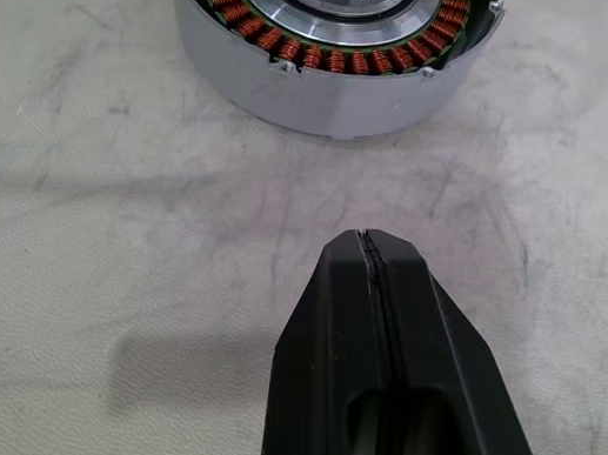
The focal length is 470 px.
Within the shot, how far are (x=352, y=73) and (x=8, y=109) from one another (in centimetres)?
9.2

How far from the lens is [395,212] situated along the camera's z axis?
0.129 metres

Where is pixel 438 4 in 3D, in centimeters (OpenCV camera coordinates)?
(3.8, -6.3, 12.8)

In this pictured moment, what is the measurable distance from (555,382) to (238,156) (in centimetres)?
10.2

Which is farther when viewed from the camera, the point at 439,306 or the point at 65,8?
the point at 65,8

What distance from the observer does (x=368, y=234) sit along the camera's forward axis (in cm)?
9.5

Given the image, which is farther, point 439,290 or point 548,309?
point 548,309

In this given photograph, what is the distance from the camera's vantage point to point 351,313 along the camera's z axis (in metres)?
0.067

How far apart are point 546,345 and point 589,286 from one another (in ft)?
0.076

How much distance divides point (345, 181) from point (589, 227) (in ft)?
0.244

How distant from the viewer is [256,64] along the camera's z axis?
11.4cm

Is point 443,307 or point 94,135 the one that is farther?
point 94,135

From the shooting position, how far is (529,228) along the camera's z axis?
0.434ft

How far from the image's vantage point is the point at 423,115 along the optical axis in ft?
0.442

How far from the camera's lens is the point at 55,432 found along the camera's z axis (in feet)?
0.332

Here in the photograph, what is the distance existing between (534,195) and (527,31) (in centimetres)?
6.7

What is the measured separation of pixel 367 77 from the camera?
0.365ft

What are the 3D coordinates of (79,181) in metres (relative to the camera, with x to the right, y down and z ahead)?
(-0.058, -0.012, 0.121)

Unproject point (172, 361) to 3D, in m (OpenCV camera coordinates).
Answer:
(-0.030, 0.031, 0.109)

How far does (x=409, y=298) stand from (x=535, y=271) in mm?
77

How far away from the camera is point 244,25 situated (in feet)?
0.392
